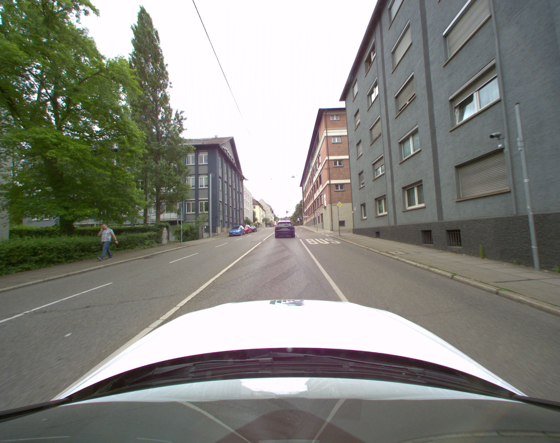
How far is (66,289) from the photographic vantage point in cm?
587

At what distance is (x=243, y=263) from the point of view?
26.1 feet

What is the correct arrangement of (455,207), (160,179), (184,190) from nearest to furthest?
(455,207) < (160,179) < (184,190)

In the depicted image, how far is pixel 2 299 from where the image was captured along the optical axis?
215 inches

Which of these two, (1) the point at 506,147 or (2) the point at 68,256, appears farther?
(2) the point at 68,256

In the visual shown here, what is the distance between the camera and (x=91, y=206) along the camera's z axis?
11.9 m

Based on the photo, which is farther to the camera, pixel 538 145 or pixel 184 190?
pixel 184 190

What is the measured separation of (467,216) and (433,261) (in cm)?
220

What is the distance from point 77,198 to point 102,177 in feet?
10.7

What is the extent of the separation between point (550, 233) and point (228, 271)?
8414mm

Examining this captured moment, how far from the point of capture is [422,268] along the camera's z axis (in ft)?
21.2

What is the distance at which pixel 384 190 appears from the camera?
13615 millimetres

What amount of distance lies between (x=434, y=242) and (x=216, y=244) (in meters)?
14.8

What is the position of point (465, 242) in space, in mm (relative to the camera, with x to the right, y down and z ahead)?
(6454, 788, 7441)

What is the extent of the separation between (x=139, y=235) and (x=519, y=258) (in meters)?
19.2

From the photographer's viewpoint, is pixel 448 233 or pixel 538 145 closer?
pixel 538 145

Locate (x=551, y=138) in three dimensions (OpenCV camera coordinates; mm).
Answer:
(6394, -1932, 5017)

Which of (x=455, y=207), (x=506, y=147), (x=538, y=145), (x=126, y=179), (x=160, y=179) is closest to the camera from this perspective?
(x=538, y=145)

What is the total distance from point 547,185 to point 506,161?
3.94 feet

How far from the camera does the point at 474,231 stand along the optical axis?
7092 millimetres

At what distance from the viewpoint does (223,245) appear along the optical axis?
51.9ft

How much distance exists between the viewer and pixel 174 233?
93.5 ft

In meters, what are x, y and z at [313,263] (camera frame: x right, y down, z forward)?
(1.06, 1.53, 7.50)
